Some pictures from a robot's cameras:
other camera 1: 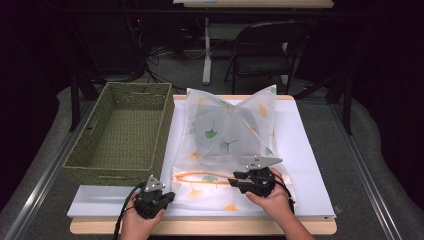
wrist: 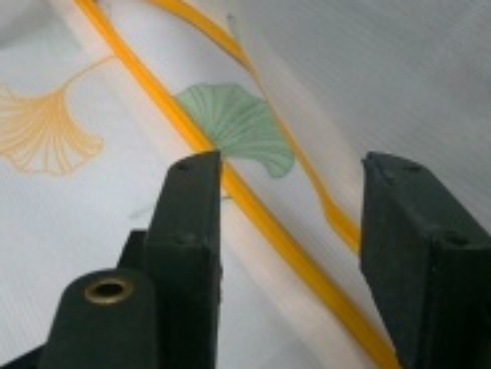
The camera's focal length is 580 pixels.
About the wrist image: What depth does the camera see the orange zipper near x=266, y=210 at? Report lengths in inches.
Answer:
6.9 inches
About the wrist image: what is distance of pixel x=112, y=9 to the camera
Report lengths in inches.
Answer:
9.5 inches
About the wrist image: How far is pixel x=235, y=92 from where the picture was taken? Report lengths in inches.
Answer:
8.0 inches
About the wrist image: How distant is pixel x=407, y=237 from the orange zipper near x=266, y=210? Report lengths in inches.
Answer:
3.9 inches
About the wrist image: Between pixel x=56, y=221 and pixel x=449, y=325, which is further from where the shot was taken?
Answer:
pixel x=56, y=221
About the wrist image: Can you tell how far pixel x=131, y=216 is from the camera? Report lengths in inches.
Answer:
7.1 inches
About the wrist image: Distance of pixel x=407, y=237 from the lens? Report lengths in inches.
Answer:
3.0 inches
